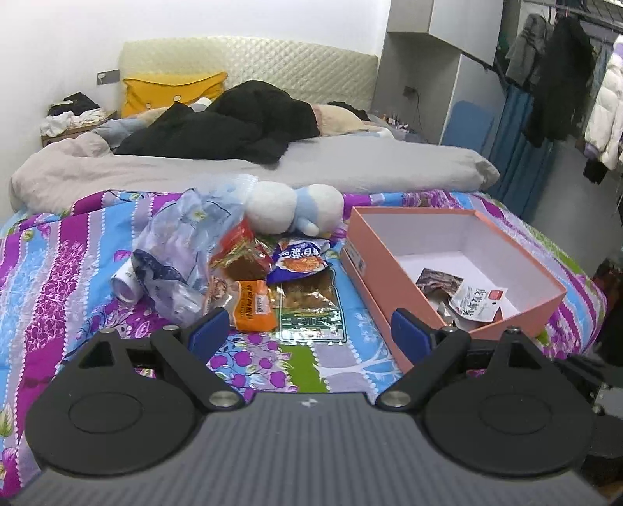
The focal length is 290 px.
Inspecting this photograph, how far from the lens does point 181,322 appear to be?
33.7 centimetres

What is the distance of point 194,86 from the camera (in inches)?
57.92

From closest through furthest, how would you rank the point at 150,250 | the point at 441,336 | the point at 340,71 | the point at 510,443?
the point at 510,443
the point at 441,336
the point at 150,250
the point at 340,71

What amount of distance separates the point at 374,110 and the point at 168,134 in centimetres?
182.1

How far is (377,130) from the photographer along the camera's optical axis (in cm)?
131.8

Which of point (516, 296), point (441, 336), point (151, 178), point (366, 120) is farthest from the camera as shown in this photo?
point (366, 120)

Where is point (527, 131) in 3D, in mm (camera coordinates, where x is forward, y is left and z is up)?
(1260, -1269, 661)

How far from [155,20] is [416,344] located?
2.17 m

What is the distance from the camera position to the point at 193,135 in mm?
746

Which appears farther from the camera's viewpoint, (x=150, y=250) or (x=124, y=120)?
(x=124, y=120)

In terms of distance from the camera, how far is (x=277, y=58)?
1.65 metres

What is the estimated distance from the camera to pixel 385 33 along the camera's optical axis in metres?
1.77

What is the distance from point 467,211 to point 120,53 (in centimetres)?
213.7

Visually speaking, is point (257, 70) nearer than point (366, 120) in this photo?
No

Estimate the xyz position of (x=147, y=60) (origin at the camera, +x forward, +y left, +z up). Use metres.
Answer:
(1.351, 1.035, 1.165)

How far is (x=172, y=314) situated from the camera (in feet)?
1.10

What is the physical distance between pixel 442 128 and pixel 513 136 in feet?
2.67

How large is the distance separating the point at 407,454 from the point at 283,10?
7.261 feet

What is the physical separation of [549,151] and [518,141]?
0.36 m

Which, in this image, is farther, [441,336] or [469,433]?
[441,336]

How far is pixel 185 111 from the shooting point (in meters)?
0.86

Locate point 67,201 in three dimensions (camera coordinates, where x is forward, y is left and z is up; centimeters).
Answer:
(51.7, 58.9, 10.4)

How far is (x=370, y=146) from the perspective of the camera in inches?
41.22
